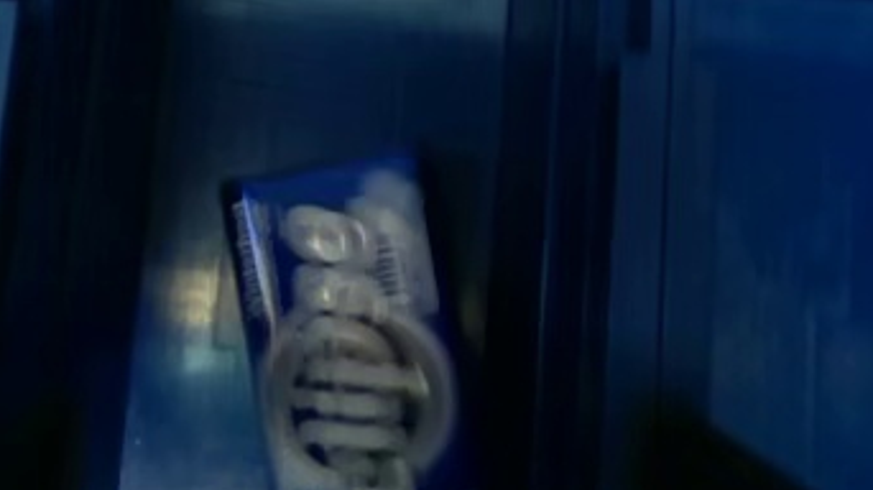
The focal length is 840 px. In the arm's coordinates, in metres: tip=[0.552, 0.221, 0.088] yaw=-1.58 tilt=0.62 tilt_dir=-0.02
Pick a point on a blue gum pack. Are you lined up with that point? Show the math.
Blue gum pack: pixel (361, 371)
Going straight down, the gripper lands at: (361, 343)
Gap right in the picture ≈ 0.000 m
Gap up in the picture ≈ -0.005 m
Picture right, in the arm's axes = (cos(yaw), sin(yaw)) = (cos(-1.58), sin(-1.58)) = (-0.009, -1.000)
Picture up, in the arm's axes = (-sin(yaw), cos(yaw)) = (1.000, -0.009)
Move = gap right * picture right + gap up * picture up = 0.000 * (-0.009, -1.000) + (-0.005) * (1.000, -0.009) = (-0.005, 0.000) m
Target = tip + move = (0.552, 0.221) + (-0.005, 0.000) = (0.547, 0.221) m
Distance to move = sqrt((-0.005)^2 + 0.000^2) = 0.005 m
Lined up (within 0.02 m)? 0.005 < 0.02, so yes
